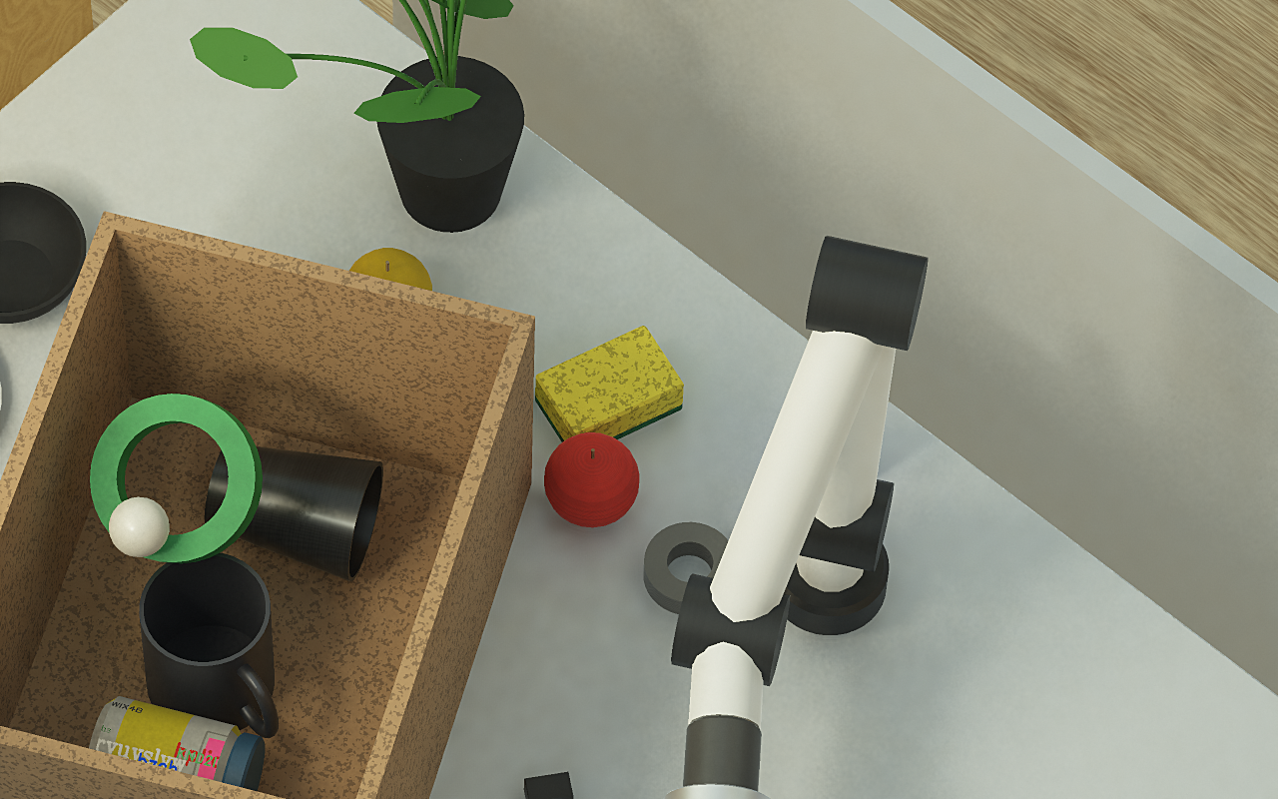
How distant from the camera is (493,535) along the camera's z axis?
3727 mm

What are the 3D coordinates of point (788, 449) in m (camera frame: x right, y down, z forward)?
(0.097, 0.033, 3.574)

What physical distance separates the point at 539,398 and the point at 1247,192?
109.3 cm

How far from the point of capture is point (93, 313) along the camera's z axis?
3.689 metres

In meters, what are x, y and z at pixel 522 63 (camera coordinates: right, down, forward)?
(-0.092, -0.265, 4.362)

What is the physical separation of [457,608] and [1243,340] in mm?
615

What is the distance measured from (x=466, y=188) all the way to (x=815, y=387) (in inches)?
17.19

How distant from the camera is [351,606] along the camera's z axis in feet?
12.459

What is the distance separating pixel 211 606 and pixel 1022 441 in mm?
737

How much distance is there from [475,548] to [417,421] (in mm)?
174

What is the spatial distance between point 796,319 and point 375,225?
483mm

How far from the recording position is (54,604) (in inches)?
149.27

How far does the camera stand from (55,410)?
364.7cm

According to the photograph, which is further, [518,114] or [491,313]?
[518,114]

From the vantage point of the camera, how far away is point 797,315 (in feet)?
14.175

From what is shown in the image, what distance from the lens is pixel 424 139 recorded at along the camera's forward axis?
3.889 metres

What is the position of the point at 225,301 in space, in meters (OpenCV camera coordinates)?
(-0.280, -0.066, 3.734)

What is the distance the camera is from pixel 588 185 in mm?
3985

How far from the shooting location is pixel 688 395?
3.896 meters
